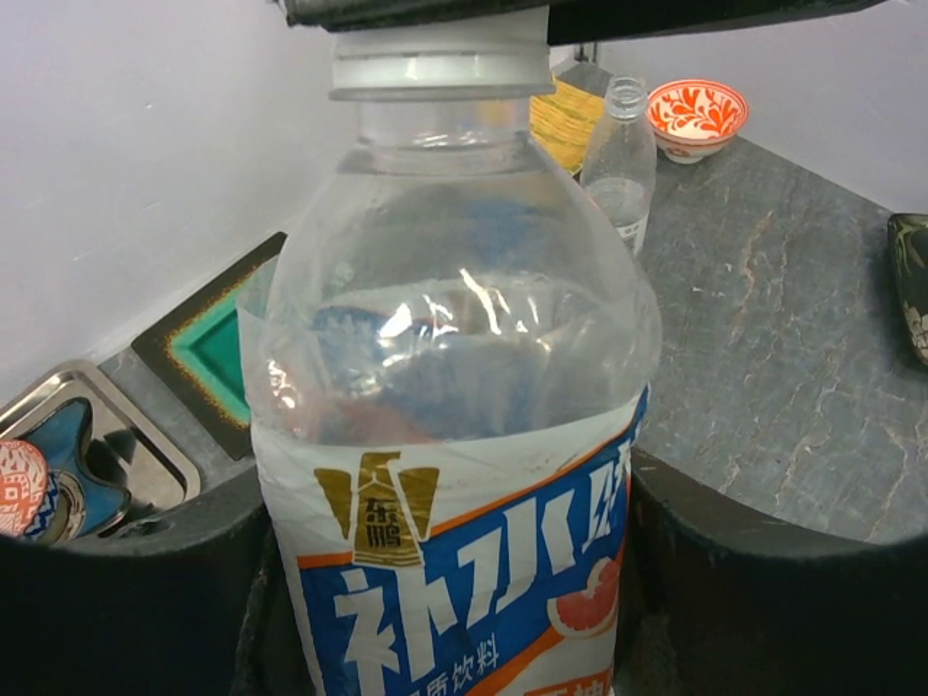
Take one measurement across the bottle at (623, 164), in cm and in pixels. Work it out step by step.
Physical span ≈ 5.7 cm
Edge pixels: (585, 157), (654, 170)
Span in pixels = √((654 − 585)² + (170 − 157)²) = 70 px
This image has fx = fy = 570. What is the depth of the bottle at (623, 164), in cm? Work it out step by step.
Depth = focal length × physical span / span in pixels = 570 × 5.7 / 70 = 46.4 cm
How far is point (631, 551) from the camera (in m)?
0.098
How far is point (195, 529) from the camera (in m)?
0.074
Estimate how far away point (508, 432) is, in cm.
6.9
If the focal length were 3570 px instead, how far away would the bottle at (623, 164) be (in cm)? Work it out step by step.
Depth = focal length × physical span / span in pixels = 3570 × 5.7 / 70 = 290.7 cm
